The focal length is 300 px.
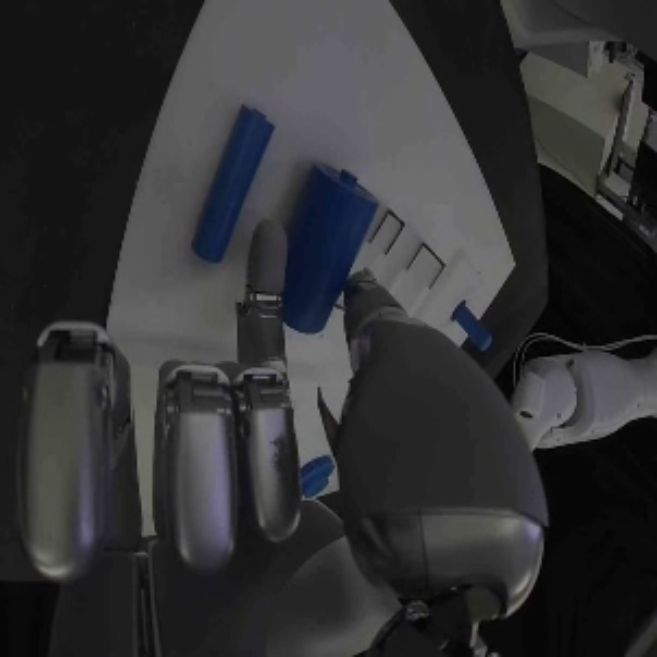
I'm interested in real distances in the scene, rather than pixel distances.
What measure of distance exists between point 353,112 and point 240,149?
0.201 ft

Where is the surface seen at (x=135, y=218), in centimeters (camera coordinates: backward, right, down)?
(-9.8, -7.6, -3.6)

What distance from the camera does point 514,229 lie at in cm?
29.8

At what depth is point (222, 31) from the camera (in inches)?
3.15

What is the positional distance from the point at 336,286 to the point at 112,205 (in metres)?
0.100

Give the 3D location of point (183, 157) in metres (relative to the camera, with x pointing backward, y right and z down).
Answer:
(-0.097, -0.055, -0.053)

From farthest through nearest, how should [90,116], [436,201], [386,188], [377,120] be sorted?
[436,201], [386,188], [377,120], [90,116]

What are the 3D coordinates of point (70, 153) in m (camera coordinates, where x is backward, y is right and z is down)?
(-0.073, -0.092, -0.052)

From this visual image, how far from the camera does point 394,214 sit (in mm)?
161

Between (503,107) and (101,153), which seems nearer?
(101,153)

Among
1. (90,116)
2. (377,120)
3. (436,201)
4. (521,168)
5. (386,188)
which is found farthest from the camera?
(521,168)

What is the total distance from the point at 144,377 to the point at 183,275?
0.053 meters

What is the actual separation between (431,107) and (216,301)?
0.150 m

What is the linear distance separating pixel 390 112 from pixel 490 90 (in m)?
0.099

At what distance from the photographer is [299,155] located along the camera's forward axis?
124 millimetres

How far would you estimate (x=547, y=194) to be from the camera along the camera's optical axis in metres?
1.162

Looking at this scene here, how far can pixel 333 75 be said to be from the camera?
4.38 inches

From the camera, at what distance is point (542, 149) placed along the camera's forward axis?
1132 millimetres

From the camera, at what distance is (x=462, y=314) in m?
0.283

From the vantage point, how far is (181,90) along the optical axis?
8.4 cm

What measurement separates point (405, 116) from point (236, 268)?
112 mm

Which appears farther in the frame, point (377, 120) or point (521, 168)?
point (521, 168)

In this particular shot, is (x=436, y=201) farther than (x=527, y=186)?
No
